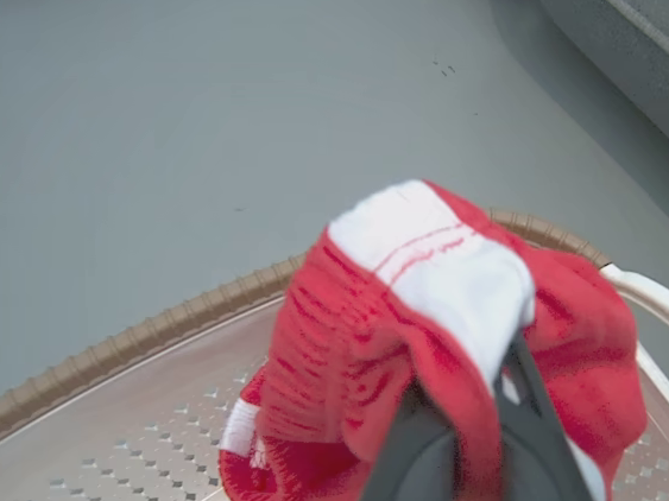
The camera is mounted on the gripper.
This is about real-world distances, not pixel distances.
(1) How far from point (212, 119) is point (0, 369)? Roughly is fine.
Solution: The vector from point (0, 369) to point (212, 119) has a length of 22 cm.
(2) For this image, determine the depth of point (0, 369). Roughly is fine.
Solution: From the viewpoint of this photo, point (0, 369) is 39 cm away.
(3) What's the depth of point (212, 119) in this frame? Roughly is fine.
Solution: The camera sees point (212, 119) at a depth of 48 cm.
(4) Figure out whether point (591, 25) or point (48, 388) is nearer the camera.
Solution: The nearer to the camera, of point (48, 388) and point (591, 25), is point (48, 388).
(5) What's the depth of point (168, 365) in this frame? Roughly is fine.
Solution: The camera is separated from point (168, 365) by 23 cm.
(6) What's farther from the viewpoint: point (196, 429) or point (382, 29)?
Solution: Between point (196, 429) and point (382, 29), the more distant from the lens is point (382, 29).
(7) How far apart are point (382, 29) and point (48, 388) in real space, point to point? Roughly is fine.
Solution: The segment joining point (382, 29) and point (48, 388) has a length of 42 cm.
